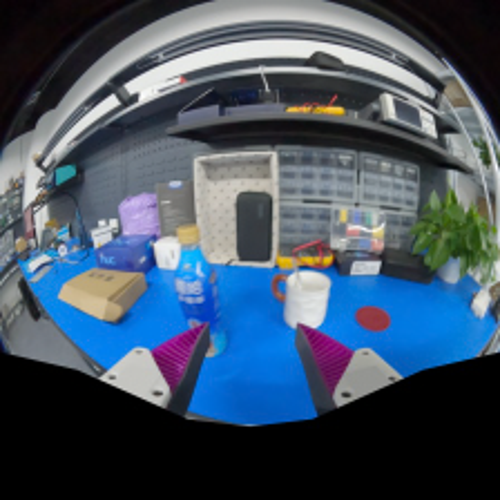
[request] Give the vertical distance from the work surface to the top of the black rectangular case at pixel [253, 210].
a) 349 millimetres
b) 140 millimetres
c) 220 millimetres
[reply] c
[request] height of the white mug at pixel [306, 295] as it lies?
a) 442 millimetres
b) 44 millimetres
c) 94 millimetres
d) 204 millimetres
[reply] c
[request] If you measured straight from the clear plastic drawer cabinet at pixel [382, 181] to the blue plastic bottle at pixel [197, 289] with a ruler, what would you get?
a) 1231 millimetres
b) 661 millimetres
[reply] b
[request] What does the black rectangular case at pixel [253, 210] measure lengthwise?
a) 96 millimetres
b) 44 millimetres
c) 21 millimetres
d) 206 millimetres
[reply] d
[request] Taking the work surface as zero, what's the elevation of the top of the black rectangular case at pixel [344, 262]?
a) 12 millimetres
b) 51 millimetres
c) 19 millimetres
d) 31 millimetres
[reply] b
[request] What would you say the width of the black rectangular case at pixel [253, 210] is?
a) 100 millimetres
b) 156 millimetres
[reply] a
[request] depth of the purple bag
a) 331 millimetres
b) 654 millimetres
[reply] b
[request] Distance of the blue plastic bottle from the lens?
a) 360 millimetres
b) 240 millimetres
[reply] b
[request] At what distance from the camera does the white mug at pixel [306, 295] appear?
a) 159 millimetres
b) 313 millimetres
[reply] b
